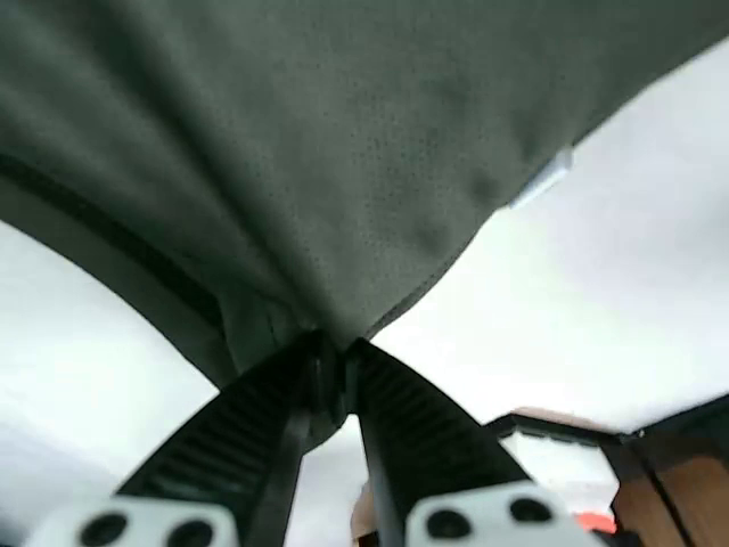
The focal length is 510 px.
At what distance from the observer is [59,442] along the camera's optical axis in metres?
0.183

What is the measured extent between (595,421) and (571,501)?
0.124 ft

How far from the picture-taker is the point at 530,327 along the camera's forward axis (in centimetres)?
17.2

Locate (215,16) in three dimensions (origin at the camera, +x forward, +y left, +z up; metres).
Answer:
(0.101, 0.029, 0.050)

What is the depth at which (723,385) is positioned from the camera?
0.206 m

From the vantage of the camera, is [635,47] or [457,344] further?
[457,344]

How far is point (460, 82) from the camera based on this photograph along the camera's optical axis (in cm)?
11.2

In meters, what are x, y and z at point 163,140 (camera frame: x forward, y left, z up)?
(0.114, 0.044, 0.029)

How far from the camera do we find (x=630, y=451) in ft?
0.736

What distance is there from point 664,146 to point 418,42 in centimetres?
7.3

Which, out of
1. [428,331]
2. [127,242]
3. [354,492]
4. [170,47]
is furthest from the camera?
[354,492]

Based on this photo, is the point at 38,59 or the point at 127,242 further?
the point at 127,242

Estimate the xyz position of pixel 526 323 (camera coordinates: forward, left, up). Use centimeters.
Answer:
(17.1, -5.4, -1.6)

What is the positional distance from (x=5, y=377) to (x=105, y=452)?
1.87 inches

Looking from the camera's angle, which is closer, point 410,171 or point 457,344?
point 410,171

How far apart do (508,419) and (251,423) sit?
138 millimetres

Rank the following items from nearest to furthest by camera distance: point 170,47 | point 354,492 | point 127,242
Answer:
point 170,47 < point 127,242 < point 354,492

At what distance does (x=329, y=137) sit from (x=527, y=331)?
99mm

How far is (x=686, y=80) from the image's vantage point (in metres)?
0.123

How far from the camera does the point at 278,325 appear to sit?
0.443 feet

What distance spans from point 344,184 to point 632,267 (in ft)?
0.320

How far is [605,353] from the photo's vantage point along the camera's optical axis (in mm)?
185

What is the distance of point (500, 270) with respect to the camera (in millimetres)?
154
